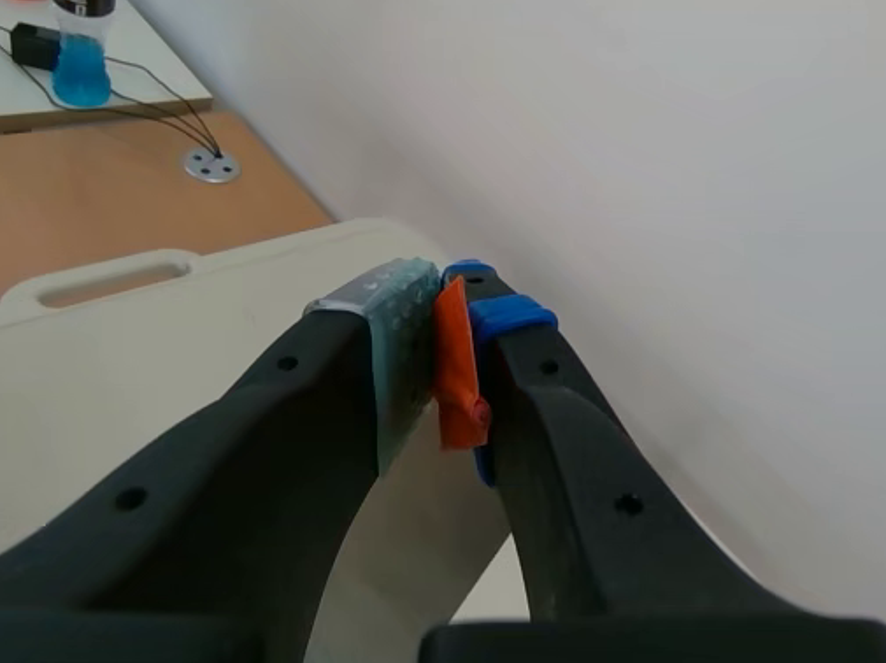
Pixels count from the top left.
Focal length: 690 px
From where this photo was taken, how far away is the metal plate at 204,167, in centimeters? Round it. 93cm.
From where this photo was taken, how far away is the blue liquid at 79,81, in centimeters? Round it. 90cm.
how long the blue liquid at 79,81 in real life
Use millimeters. 90mm.
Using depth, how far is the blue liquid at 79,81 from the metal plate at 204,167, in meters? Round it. 0.19m.
